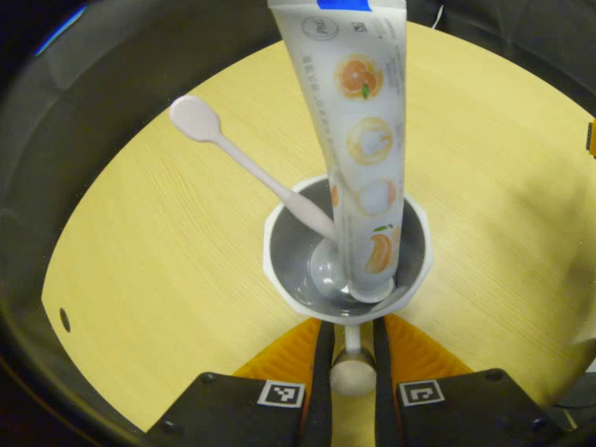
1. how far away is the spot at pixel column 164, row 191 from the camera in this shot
About 295 mm.
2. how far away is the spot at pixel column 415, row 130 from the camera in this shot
About 243 mm.
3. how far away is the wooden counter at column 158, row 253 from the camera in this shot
About 271 mm.
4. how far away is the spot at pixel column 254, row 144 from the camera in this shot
About 283 mm.
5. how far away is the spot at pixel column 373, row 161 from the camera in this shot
About 72 mm.
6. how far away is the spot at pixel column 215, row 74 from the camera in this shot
About 356 mm.
